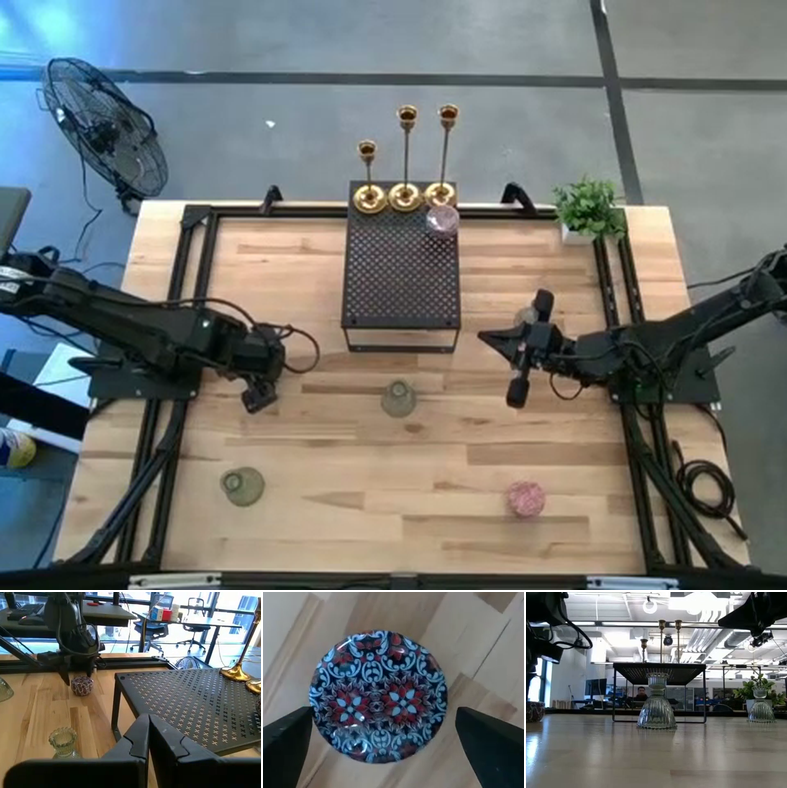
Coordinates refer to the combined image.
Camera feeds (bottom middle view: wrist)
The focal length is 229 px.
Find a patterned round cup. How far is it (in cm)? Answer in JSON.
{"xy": [378, 696], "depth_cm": 10.5}
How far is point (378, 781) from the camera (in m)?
0.155
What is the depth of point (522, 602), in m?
0.138
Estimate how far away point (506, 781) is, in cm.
7.3
